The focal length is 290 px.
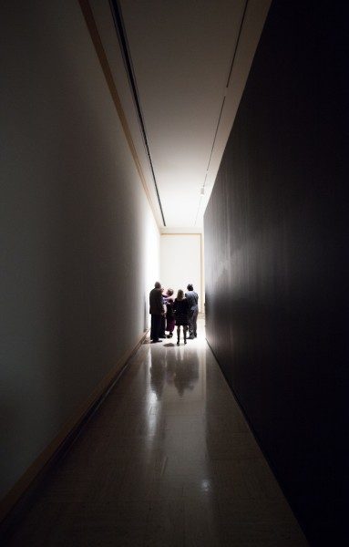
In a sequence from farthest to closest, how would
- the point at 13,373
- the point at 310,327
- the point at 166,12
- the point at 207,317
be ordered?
the point at 207,317
the point at 166,12
the point at 13,373
the point at 310,327

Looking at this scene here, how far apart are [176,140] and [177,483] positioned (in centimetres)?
548

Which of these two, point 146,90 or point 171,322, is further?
point 171,322

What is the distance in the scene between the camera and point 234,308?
3.40m

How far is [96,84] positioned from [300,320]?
3.46 meters

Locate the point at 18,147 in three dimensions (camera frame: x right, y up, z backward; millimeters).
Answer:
(-976, 790, -1805)

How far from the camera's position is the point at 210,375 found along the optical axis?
438 cm

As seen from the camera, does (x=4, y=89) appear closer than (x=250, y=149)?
Yes

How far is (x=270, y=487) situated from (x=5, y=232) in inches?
90.4

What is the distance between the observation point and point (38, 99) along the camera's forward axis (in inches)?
80.7

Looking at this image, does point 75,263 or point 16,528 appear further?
point 75,263

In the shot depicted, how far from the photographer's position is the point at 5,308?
166 cm

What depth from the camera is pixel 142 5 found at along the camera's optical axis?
2.97m

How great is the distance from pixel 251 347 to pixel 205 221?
177 inches

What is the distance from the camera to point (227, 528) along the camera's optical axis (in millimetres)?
1575

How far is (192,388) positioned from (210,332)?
9.00 feet

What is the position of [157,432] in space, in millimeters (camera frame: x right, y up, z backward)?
(-159, -1464, -2652)

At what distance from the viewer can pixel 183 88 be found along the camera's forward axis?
421 centimetres

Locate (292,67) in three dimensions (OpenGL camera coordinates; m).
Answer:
(0.64, 1.12, -1.56)

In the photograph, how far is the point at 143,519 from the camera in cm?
165

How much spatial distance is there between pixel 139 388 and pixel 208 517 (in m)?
2.28

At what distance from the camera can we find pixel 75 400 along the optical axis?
2596 millimetres

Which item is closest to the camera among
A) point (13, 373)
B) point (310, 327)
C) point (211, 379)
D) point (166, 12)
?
point (310, 327)
